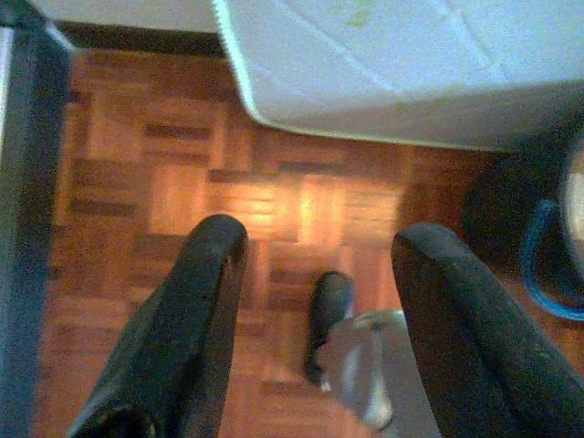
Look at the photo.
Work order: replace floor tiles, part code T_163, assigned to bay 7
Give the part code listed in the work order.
T_163
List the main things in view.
Parquet floor, pale quilted item, dark shoe-like object, grey object, blue loop, two dark gripper fingers
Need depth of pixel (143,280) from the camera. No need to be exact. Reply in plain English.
Looking through the camera, pixel (143,280) is about 661 millimeters away.
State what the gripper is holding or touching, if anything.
The gripper's fingers are open and don't appear to be holding anything.
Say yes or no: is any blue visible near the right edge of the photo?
Yes, there is.
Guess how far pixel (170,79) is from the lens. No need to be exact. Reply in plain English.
Relative to the camera, pixel (170,79) sits at a depth of 684 millimeters.
